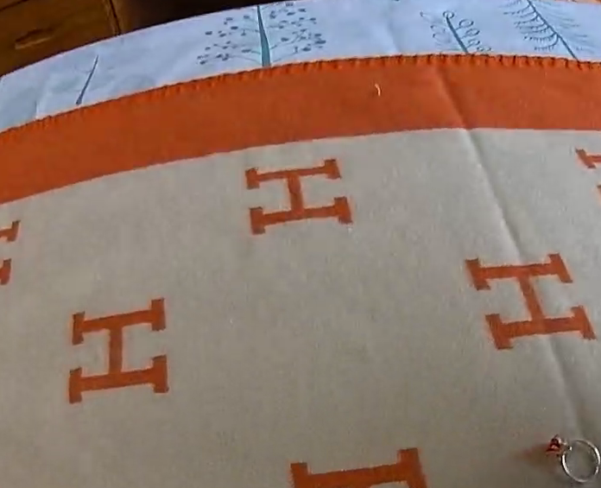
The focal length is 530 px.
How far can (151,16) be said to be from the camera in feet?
3.059

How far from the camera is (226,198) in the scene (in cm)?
25.7

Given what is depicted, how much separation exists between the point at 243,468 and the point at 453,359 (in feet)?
0.291

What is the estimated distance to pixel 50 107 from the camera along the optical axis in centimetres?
33.9

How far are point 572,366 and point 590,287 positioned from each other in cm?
4.2

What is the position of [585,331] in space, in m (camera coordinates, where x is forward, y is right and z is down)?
(0.195, 0.117, 0.032)

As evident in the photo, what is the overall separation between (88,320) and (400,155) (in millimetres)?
167

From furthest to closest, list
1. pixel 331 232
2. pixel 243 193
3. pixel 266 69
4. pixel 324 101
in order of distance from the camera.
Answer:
pixel 266 69 > pixel 324 101 > pixel 243 193 > pixel 331 232

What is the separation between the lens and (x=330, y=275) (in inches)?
8.76

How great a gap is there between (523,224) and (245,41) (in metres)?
0.232

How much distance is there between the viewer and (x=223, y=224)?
0.809 ft

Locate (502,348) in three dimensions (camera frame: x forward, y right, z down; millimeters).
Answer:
(193, 78, 39)

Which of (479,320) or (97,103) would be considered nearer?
(479,320)

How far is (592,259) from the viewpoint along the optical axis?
21.6 centimetres

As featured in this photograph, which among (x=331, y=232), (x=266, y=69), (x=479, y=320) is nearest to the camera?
(x=479, y=320)

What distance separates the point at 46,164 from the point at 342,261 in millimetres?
197

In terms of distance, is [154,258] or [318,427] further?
[154,258]

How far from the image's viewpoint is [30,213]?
272mm

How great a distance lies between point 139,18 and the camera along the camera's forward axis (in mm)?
928

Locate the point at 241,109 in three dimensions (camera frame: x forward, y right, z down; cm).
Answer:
(30.1, -3.5, -7.9)

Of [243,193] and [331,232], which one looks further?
[243,193]

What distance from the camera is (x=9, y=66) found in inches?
35.85

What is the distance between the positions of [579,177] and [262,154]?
0.537 ft
